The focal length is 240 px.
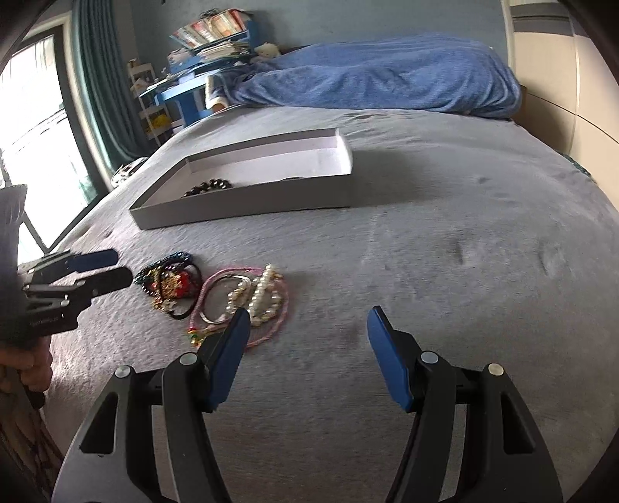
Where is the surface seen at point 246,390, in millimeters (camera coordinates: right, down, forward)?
(-35, 79, 119)

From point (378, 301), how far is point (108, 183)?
2.297 m

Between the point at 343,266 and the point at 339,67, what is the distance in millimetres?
976

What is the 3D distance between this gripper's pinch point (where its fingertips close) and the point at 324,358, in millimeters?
26

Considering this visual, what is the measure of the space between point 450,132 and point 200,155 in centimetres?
55.7

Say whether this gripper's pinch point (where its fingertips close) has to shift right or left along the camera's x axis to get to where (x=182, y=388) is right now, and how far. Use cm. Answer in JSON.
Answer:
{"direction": "left", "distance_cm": 3.9}

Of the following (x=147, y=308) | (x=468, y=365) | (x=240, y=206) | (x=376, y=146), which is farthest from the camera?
(x=376, y=146)

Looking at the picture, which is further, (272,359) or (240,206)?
(240,206)

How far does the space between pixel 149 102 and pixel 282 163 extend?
2.192 m

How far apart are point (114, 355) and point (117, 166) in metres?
2.053

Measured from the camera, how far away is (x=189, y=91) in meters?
1.239

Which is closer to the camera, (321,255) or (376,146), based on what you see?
(321,255)

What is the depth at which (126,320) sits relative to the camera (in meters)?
0.166

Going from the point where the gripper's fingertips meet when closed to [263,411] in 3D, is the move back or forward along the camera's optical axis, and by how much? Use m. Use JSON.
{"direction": "back", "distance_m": 0.020}

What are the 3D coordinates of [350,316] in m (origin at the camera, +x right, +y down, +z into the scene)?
(0.029, 0.041, 0.150)

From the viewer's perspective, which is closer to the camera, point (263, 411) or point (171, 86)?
point (263, 411)

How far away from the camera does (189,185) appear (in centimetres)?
36.2

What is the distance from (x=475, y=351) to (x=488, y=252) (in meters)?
0.102

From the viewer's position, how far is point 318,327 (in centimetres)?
14.7

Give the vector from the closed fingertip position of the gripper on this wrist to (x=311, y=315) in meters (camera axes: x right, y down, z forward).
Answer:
(0.002, 0.004, 0.026)

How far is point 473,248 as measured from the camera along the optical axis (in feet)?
0.573

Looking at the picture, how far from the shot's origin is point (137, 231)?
0.930 feet

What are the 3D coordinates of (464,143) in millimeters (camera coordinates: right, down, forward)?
(333, -233, 382)

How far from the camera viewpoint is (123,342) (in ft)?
0.484

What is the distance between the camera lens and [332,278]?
0.579 ft

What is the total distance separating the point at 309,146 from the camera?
373mm

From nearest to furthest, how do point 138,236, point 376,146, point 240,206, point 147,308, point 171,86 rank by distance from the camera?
point 147,308
point 240,206
point 138,236
point 376,146
point 171,86
